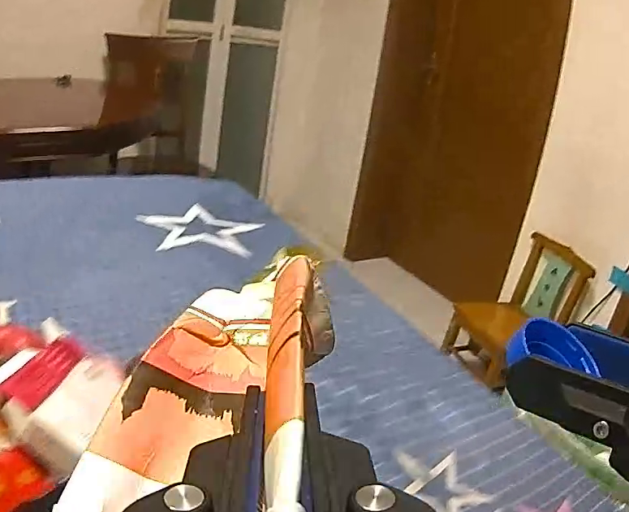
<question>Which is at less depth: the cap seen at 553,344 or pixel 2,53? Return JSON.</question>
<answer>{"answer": "cap seen at 553,344"}</answer>
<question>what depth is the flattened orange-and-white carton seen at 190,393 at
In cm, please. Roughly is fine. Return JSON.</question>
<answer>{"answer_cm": 12}</answer>
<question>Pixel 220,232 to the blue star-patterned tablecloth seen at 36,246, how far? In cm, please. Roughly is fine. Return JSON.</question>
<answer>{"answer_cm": 22}</answer>
